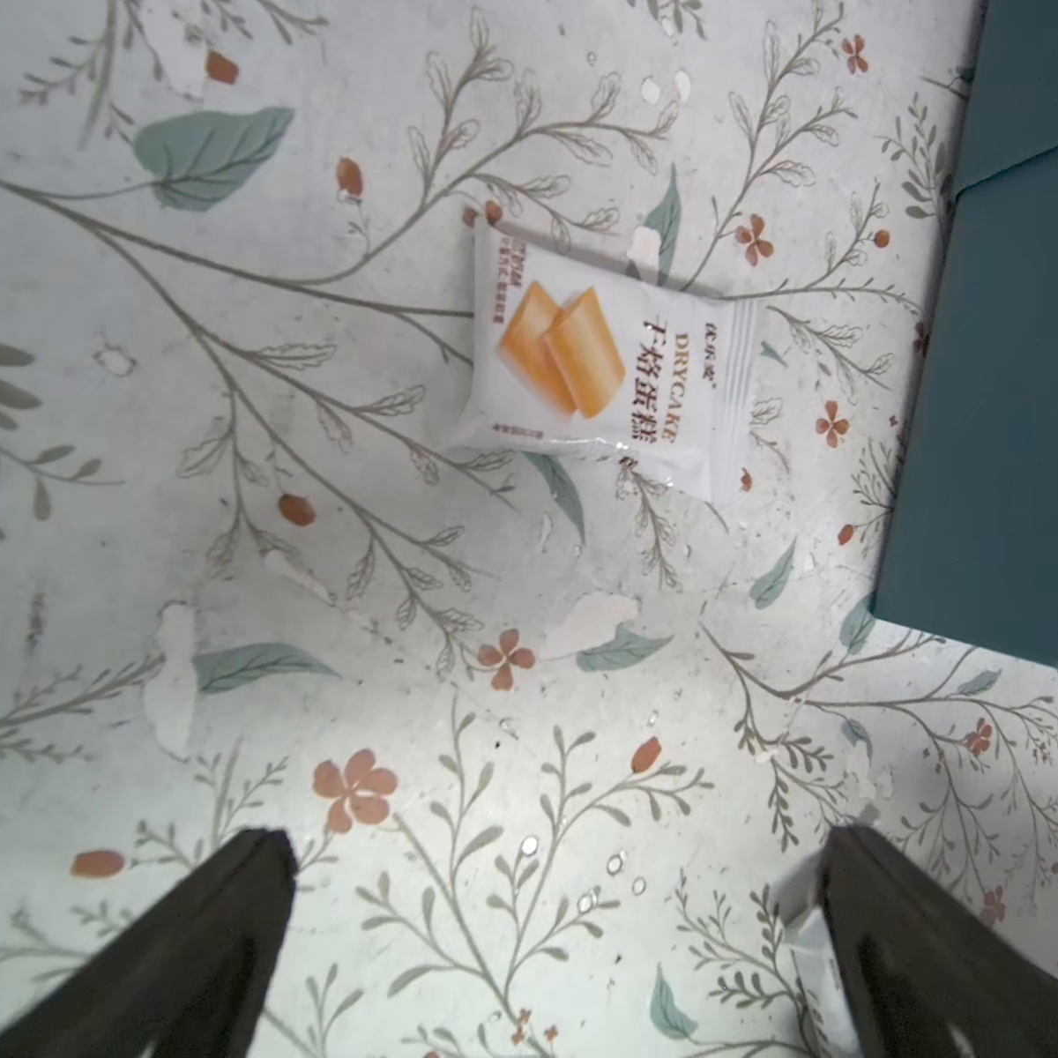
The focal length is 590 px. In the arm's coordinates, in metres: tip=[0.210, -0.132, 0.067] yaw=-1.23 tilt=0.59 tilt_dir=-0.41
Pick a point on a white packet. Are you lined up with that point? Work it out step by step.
White packet: at (609, 361)
Going straight down, the gripper lands at: (472, 725)
Gap right in the image ~ 0.030 m
Gap up in the image ~ 0.086 m
Image right, in the arm's axes = (cos(yaw), sin(yaw)) = (cos(-1.23), sin(-1.23)) = (0.334, -0.942)
Image up, in the arm's axes = (-sin(yaw), cos(yaw)) = (0.942, 0.334)
Move = gap right * image right + gap up * image up = 0.030 * (0.334, -0.942) + 0.086 * (0.942, 0.334) = (0.091, 0.000) m
New position = tip + move = (0.210, -0.132) + (0.091, 0.000) = (0.301, -0.132) m
Distance to move = sqrt(0.091**2 + 0.000**2) = 0.091 m
Lined up (within 0.02 m)? 0.091 >= 0.02, so no
